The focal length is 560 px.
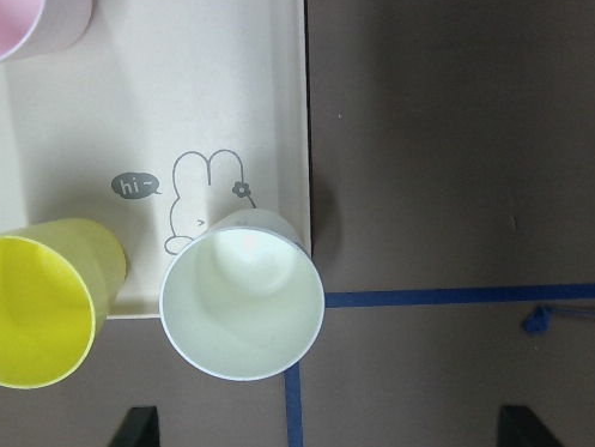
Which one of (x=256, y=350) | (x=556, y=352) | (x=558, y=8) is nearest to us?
(x=256, y=350)

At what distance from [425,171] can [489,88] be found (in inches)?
2.30

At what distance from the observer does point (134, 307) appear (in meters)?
0.347

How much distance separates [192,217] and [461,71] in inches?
7.00

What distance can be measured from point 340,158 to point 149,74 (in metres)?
0.120

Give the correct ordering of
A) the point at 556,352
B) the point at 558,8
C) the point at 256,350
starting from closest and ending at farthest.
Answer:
1. the point at 256,350
2. the point at 558,8
3. the point at 556,352

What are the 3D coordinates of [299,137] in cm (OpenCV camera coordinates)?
(0.1, -5.0, 32.1)

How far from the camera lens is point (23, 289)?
0.307 metres

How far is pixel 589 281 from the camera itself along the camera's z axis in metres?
0.345

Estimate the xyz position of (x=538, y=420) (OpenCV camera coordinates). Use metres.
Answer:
(0.059, 0.048, 0.137)

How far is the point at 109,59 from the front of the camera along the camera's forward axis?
12.26 inches

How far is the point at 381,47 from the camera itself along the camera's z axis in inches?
12.26

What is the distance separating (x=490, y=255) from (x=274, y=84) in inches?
6.54

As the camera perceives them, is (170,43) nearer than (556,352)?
Yes

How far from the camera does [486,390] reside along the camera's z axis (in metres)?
0.364

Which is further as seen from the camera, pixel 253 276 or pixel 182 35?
pixel 253 276

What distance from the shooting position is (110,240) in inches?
12.73

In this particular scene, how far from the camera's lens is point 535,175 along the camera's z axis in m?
0.329

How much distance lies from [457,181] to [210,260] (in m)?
0.155

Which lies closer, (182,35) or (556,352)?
(182,35)

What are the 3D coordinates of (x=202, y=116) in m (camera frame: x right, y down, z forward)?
(-0.055, -0.062, 0.319)

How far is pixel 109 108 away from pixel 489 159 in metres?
0.223

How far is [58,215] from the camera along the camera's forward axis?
1.094ft
